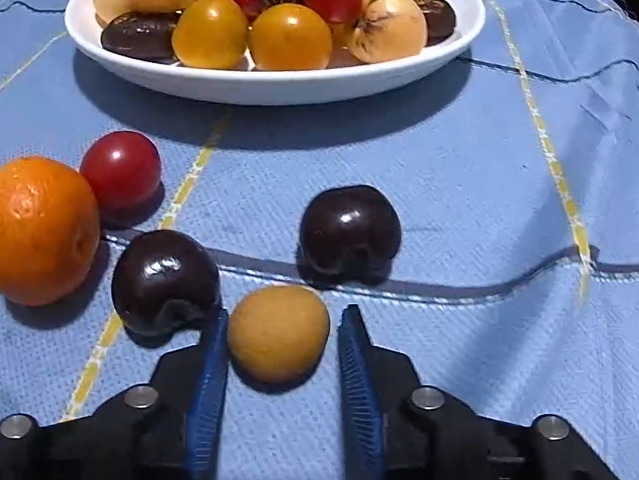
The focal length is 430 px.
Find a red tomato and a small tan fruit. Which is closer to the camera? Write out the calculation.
Red tomato: at (121, 170), depth: about 13.9 cm
Small tan fruit: at (277, 331), depth: about 10.6 cm
Compare the depths: 10.6 < 13.9
Closer: small tan fruit
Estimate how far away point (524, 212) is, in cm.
15.8
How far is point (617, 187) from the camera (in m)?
0.164
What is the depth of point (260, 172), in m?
0.171
